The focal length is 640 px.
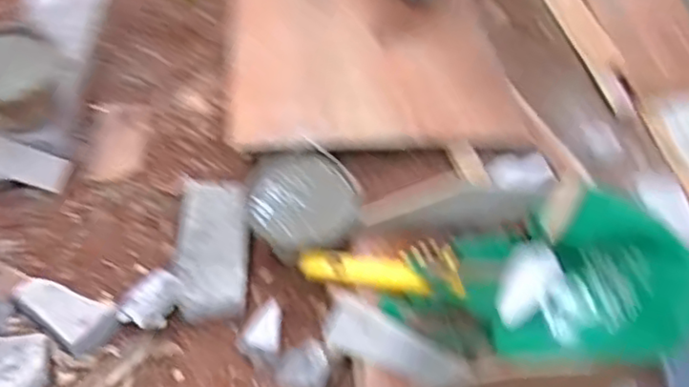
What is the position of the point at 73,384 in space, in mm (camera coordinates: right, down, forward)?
(-552, 391, 1314)

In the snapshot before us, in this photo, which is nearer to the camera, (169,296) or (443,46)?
(169,296)

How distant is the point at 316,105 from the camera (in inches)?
71.92

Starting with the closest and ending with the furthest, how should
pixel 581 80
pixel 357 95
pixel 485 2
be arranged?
pixel 357 95 < pixel 581 80 < pixel 485 2

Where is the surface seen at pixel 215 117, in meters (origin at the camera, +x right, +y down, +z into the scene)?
(-0.353, -0.207, 1.755)

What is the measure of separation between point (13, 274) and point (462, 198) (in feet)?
3.421

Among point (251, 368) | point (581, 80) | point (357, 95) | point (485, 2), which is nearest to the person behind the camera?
point (251, 368)

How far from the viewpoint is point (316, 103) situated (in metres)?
1.832

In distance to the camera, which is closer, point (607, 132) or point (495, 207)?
point (495, 207)

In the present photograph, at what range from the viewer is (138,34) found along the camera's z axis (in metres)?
2.023

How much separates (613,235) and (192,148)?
42.42 inches

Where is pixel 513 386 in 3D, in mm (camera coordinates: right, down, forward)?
(348, 397, 1323)

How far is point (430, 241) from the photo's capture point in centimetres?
140.6

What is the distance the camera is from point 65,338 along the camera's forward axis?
1.322 metres

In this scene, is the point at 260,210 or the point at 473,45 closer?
the point at 260,210

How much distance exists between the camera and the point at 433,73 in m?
1.883

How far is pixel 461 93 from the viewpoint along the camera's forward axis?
1.826 meters

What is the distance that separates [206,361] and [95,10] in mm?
1150

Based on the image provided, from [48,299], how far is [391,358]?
0.778 m

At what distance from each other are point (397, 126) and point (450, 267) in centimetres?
55.2

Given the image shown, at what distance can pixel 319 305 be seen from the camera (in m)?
1.480

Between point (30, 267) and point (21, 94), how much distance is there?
426 millimetres

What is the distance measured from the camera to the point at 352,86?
1.873m
